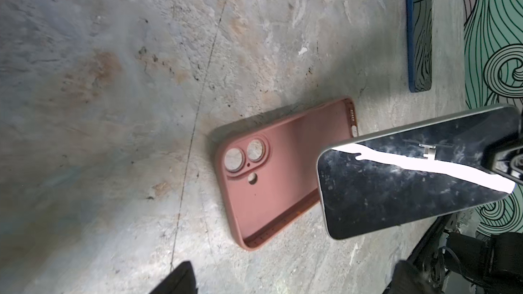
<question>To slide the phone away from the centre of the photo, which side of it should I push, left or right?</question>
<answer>Left.</answer>
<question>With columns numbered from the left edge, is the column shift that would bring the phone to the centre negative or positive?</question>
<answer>Negative.</answer>
